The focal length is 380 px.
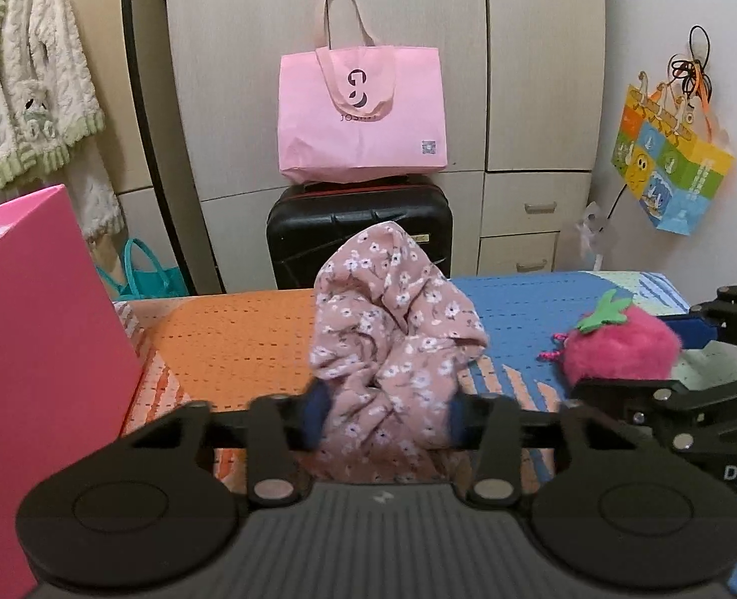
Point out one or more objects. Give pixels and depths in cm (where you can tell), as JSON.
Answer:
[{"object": "pink box", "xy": [40, 375]}, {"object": "black suitcase", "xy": [331, 221], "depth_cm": 65.7}, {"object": "table", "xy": [236, 335], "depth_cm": 20.3}, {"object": "pink tote bag", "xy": [361, 114], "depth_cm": 63.3}, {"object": "colourful bag", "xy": [672, 164], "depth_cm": 45.7}]

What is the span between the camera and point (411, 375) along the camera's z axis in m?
0.129

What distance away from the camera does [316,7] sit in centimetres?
58.8

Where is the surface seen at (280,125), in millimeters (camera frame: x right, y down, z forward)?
(-166, -321, 631)

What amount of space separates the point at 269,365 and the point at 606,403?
0.158 meters

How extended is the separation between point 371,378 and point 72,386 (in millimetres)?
126

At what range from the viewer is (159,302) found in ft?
0.752

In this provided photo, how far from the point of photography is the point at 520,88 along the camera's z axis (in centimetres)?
72.5

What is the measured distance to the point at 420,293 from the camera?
150 mm

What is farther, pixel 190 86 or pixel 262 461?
pixel 190 86

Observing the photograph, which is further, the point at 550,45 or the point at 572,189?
the point at 572,189

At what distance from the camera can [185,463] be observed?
0.063 metres

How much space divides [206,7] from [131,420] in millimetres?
810

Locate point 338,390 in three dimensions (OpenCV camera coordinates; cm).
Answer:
(-1.1, 3.3, 13.2)

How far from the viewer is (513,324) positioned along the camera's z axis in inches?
7.82

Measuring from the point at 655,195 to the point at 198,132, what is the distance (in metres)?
0.947

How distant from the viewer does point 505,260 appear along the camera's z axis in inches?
39.98

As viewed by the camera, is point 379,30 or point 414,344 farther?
point 379,30
